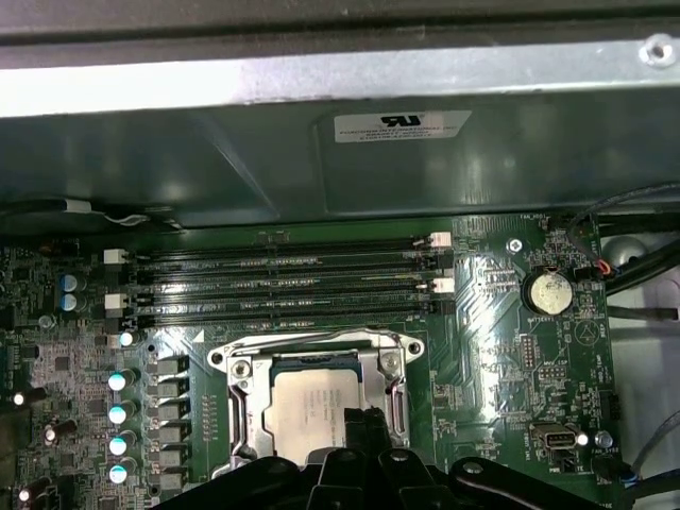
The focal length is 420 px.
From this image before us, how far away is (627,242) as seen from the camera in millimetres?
222

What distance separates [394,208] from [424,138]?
0.089 meters

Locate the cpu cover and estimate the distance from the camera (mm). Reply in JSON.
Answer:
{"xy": [320, 356], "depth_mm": 198}

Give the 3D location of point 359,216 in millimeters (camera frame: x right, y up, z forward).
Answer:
(9, 21, 198)

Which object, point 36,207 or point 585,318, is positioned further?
point 585,318

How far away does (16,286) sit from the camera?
0.667ft

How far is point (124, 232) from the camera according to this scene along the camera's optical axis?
204mm

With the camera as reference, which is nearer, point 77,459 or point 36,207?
point 36,207

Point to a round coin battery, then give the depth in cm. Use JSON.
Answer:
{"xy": [549, 290], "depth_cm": 19.9}

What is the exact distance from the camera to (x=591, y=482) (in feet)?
0.649

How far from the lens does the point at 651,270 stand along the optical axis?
213 millimetres

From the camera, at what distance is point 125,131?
0.096 metres

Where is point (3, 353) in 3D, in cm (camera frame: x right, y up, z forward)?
(-16.2, -4.5, 20.0)

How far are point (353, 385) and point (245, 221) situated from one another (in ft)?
0.301

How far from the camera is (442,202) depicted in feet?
0.592

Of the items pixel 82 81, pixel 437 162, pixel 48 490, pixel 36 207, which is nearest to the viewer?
pixel 82 81

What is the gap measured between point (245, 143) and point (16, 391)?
186 millimetres

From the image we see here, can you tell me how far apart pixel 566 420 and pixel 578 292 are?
0.062 meters

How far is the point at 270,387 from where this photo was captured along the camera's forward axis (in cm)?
19.4
